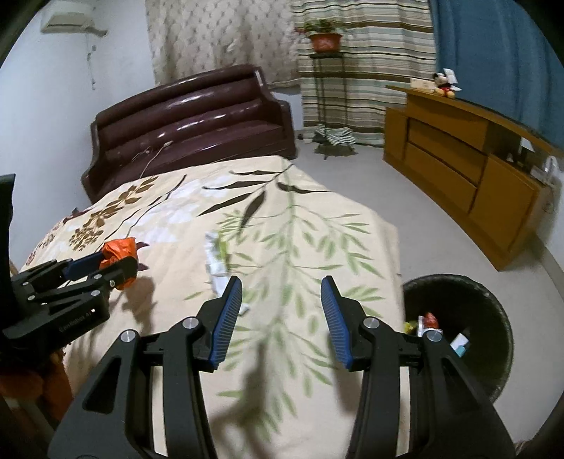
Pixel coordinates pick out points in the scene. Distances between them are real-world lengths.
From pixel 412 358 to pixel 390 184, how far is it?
157.1cm

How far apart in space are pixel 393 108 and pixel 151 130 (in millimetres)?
2176

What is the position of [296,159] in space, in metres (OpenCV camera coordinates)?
(0.131, -0.622, 1.907)

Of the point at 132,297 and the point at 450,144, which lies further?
the point at 450,144

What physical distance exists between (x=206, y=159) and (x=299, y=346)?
1650 millimetres

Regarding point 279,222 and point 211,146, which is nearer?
point 279,222

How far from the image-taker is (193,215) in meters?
0.29

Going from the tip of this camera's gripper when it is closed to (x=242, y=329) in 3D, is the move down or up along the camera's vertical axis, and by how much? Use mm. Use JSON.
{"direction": "down", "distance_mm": 43}

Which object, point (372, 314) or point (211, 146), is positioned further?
point (211, 146)

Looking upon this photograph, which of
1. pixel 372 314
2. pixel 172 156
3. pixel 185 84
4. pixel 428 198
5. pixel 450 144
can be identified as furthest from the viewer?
pixel 185 84

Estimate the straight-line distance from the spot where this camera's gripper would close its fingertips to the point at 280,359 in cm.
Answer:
5.5

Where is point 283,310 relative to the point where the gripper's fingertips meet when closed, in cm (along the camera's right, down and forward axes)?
(0.0, 2.9, 3.5)

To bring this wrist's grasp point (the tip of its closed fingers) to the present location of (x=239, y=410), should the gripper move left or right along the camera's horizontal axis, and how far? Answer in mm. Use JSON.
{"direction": "left", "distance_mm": 29}

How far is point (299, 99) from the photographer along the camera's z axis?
6.831 ft

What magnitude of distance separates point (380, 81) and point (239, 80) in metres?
1.39

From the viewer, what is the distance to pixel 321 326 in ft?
0.49

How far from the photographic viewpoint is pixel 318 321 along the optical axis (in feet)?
0.50

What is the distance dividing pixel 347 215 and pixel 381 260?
74 mm

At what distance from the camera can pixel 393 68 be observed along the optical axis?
1353mm

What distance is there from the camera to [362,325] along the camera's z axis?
0.246 feet

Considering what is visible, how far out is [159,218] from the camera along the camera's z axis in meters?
0.30

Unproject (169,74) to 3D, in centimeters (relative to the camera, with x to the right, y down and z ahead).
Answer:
(-122.9, -166.9, 169.0)

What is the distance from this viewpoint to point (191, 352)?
0.06 m

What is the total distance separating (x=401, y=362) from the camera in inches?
2.45

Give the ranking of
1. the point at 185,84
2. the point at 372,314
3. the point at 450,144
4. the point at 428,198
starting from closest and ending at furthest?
1. the point at 372,314
2. the point at 450,144
3. the point at 428,198
4. the point at 185,84

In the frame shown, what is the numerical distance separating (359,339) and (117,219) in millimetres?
421

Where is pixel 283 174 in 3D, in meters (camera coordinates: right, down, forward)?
(0.003, -0.101, 0.401)
